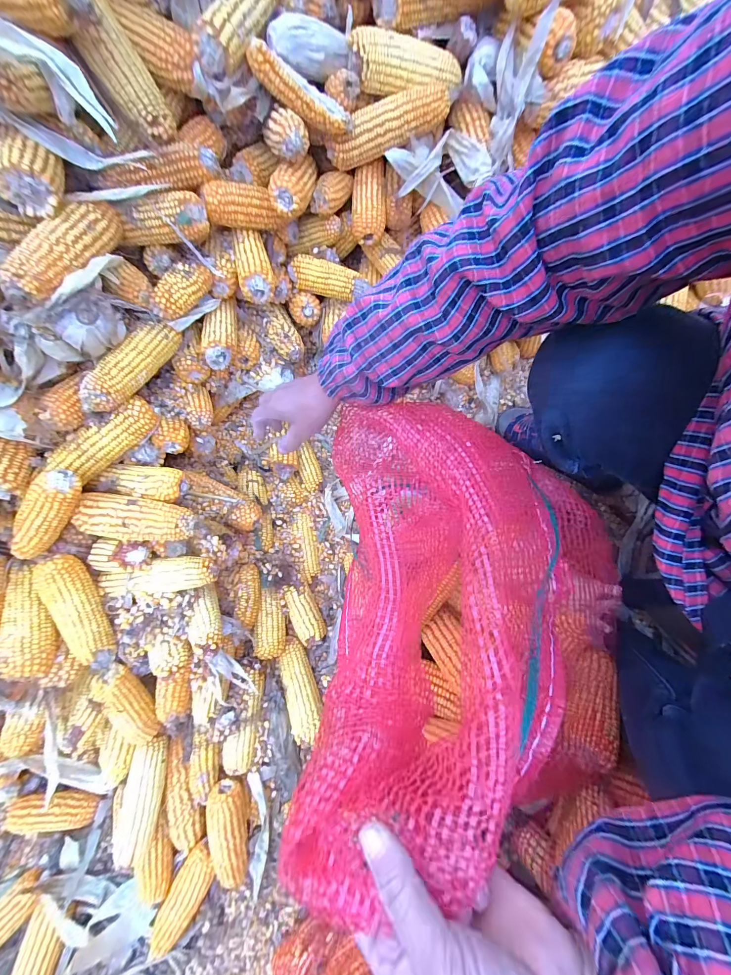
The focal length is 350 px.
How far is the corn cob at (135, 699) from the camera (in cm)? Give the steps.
Endpoints: (106, 673), (154, 739)
True size ~ 11.1 cm
Size in the image = sqrt((154 - 106)**2 + (739 - 673)**2) = 82 px
Depth = focal length * true size / size in the image = 350 * 11.1 / 82 = 47.4 cm
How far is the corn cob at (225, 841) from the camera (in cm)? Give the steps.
Endpoints: (228, 778), (228, 889)
True size ~ 16.5 cm
Size in the image = 889 - 778 = 111 px
Depth = focal length * true size / size in the image = 350 * 16.5 / 111 = 52.0 cm
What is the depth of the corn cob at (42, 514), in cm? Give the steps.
Endpoints: (66, 469), (21, 559)
True size ~ 11.7 cm
Size in the image = sqrt((66 - 21)**2 + (559 - 469)**2) = 101 px
Depth = focal length * true size / size in the image = 350 * 11.7 / 101 = 40.5 cm
